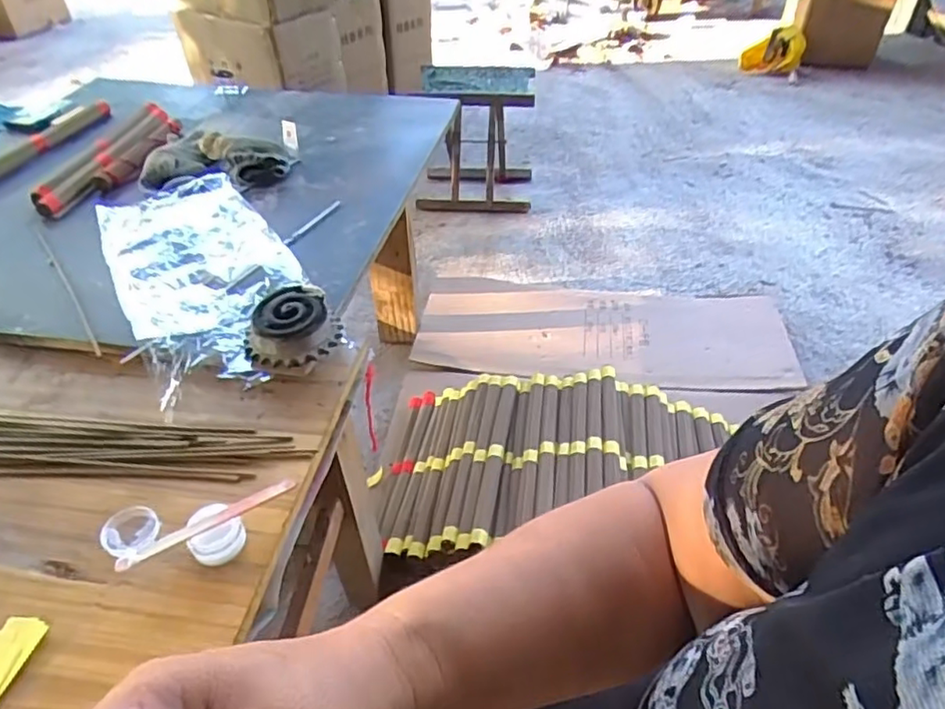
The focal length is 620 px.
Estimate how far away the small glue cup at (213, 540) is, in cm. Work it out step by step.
Endpoints: (216, 502), (216, 566)
True size ≈ 4.5 cm
Size in the image = 566 − 502 = 64 px
Distance from the camera = focal length × true size ÷ size in the image = 620 × 4.5 ÷ 64 = 43.6 cm
